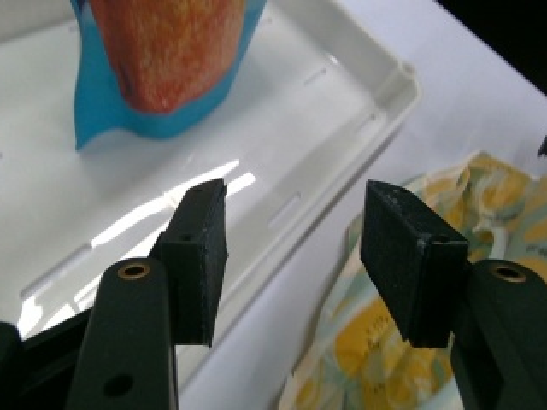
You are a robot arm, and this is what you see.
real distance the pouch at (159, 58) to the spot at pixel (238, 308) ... 5 inches
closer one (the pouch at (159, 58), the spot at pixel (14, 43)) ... The pouch at (159, 58)
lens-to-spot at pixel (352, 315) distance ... 7 inches
